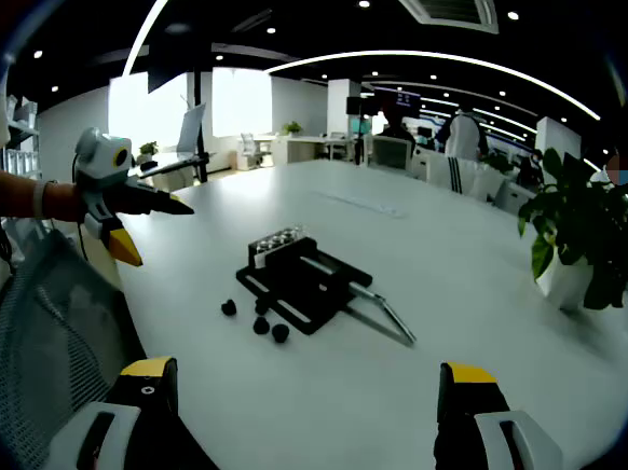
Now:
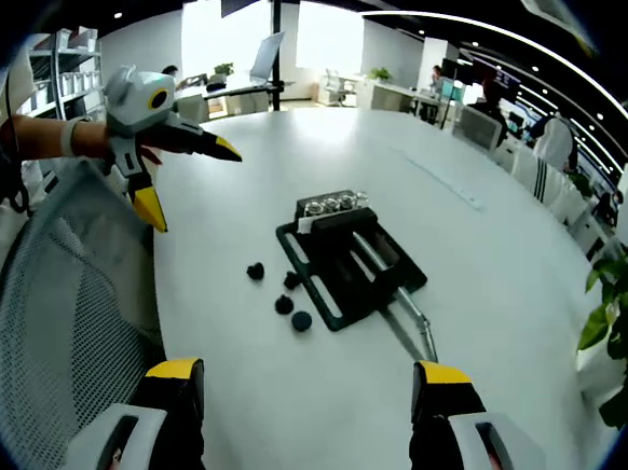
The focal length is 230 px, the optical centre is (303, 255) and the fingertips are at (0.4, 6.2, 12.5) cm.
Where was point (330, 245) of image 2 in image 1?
[285, 272]
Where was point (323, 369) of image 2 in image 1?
[311, 365]
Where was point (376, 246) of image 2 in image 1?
[322, 262]
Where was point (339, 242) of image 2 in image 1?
[291, 266]
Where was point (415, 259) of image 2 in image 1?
[357, 266]
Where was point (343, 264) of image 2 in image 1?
[300, 283]
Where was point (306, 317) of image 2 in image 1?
[284, 328]
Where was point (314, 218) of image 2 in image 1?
[266, 253]
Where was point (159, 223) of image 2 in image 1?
[134, 257]
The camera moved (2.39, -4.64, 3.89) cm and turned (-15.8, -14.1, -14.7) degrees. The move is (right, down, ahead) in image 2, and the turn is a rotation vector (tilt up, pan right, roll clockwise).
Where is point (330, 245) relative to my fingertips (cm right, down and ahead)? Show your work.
Match in image 1: (285, 272)
Lens distortion: small
With the camera's turn undone = (285, 272) rotated by (15.8, 14.1, 14.7) degrees = (346, 210)
Disparity in y = 210 - 245 = -35 px
Pixels from centre = 210 - 255 = -45 px
Depth = (focal length · move down - pixels from centre · move ahead) / disparity = (230 · (-4.64) - (-45) · 3.89) / (-35) = (-1067.2 - (-175.05)) / (-35) = -892.15 / (-35) = 25.5 cm
Right of the camera = (x - centre x) · depth / focal length = (330 - 303) · 25.5 / 230 = 3.0 cm
Down from the camera = (y - centre y) · depth / focal length = (245 - 255) · 25.5 / 230 = -1.1 cm
From the fingertips = (right, down, depth) - fingertips = (3.0, -1.1, 25.5) - (0.4, 6.2, 12.5) = (2.6, -7.3, 13.0) cm
Between the fingers? no
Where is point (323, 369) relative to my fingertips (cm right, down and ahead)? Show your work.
Match in image 1: (311, 365)
Lens distortion: small
With the camera's turn undone = (311, 365) rotated by (15.8, 14.1, 14.7) degrees = (347, 302)
Disparity in y = 302 - 369 = -67 px
Pixels from centre = 302 - 255 = 47 px
Depth = (focal length · move down - pixels from centre · move ahead) / disparity = (230 · (-4.64) - 47 · 3.89) / (-67) = (-1067.2 - 182.83) / (-67) = -1250.03 / (-67) = 18.7 cm
Right of the camera ≈ 1.7 cm
Down from the camera ≈ 10.1 cm
From the fingertips = (right, down, depth) - fingertips = (1.7, 10.1, 18.7) - (0.4, 6.2, 12.5) = (1.3, 3.9, 6.2) cm
Between the fingers? no
